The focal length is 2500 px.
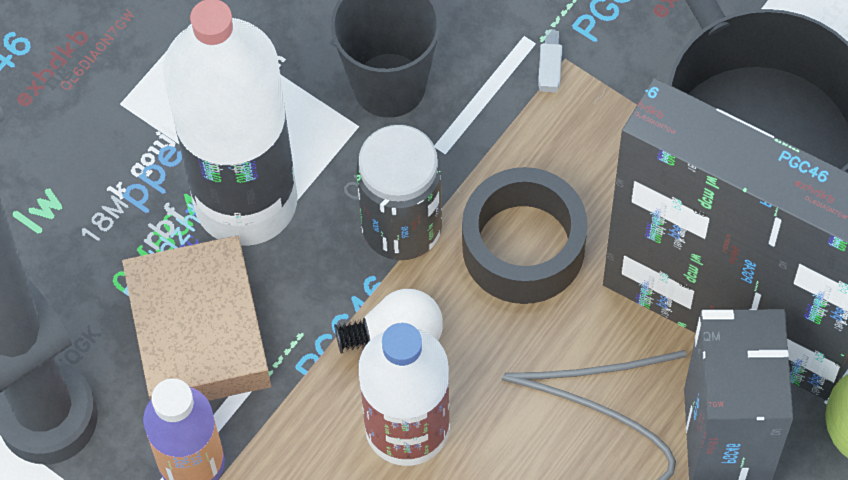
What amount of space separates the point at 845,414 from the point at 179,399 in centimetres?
52.0

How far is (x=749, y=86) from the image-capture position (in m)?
2.141

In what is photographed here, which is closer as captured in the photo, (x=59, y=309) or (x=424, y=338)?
(x=424, y=338)

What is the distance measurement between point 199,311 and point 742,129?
487 mm

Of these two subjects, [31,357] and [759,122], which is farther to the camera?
[759,122]

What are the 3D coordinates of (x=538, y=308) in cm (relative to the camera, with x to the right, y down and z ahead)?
(9.5, 5.7, 206.4)

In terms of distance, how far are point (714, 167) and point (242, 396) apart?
1.534 feet

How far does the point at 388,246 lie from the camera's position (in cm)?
205.6

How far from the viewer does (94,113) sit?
214.9 cm

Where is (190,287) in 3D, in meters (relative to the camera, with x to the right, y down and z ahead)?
(-0.190, 0.039, 2.037)

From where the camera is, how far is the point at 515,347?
6.727ft

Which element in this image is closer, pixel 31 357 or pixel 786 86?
pixel 31 357

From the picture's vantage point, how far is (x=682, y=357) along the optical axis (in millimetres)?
2040

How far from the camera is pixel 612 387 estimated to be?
6.675 ft

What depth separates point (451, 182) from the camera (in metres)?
2.116

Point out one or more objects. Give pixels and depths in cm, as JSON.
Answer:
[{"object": "bottle", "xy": [405, 394], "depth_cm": 188.5}]

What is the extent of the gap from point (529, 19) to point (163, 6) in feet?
1.053

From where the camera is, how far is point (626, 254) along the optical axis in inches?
78.43
